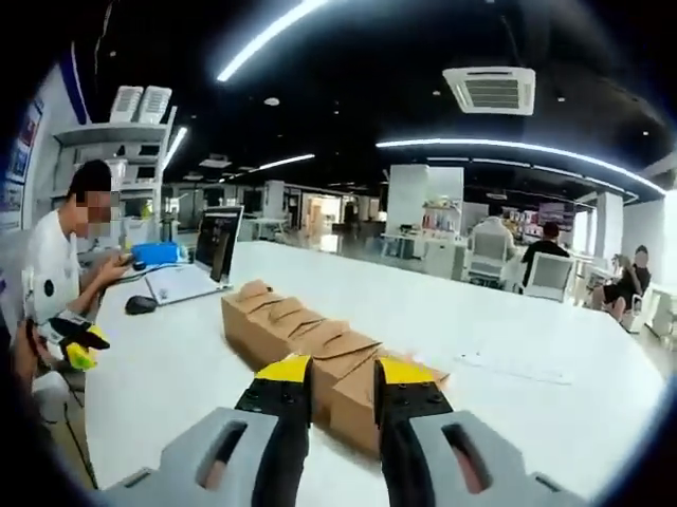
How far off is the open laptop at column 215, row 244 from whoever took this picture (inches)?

It's about 27.0 inches away.

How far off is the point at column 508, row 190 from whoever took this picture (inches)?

It's about 164.7 inches away.

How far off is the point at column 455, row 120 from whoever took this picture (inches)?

It's about 99.5 inches away.

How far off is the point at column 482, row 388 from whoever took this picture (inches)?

It's about 10.3 inches away.

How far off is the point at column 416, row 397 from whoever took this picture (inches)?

It's about 2.8 inches away.

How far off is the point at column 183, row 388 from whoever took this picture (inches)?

It's about 8.6 inches away.

